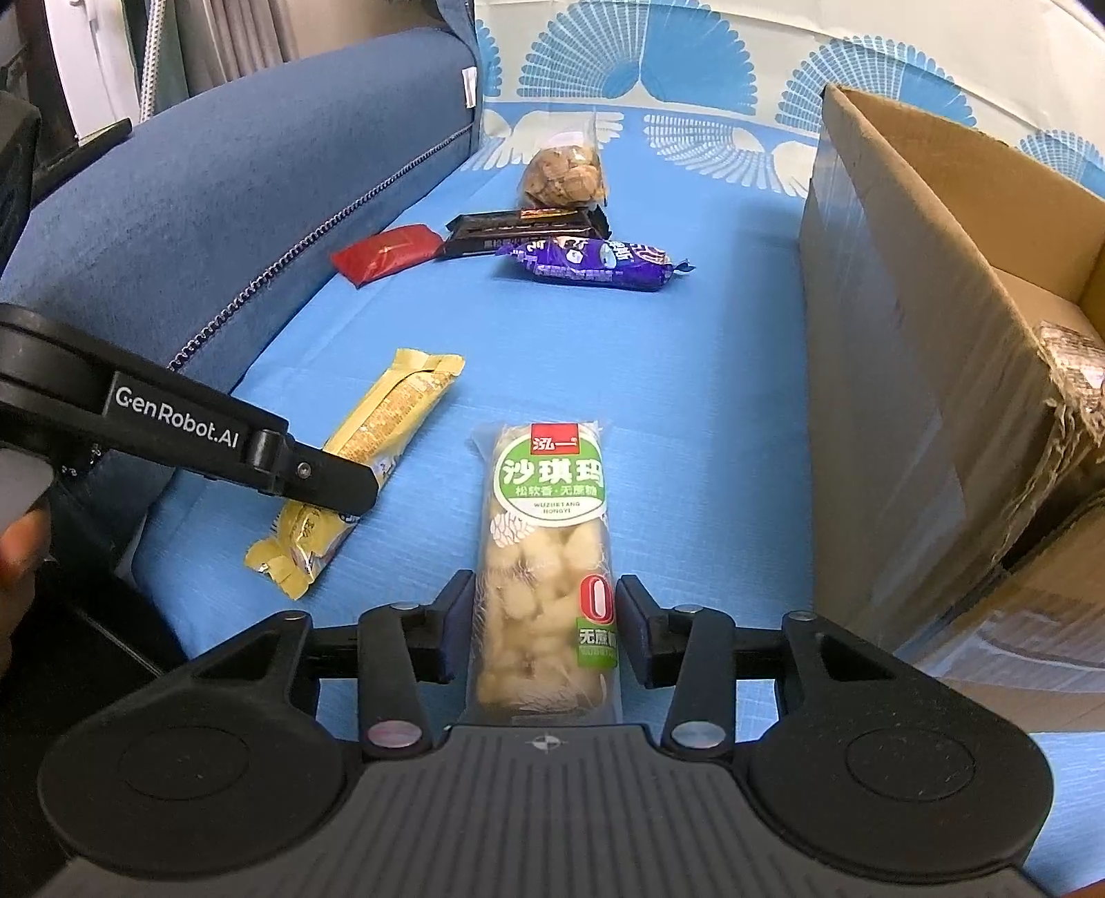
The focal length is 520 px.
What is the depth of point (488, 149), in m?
0.509
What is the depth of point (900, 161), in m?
0.119
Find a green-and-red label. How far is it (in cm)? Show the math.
Pixel: (550, 486)
Endpoints: (494, 475), (603, 475)
Span in the image = 603 - 494 = 109 px
True span: about 3.3 cm
Distance from the camera = focal length * true span / span in the image = 520 * 3.3 / 109 = 15.7 cm
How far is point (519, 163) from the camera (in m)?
0.467
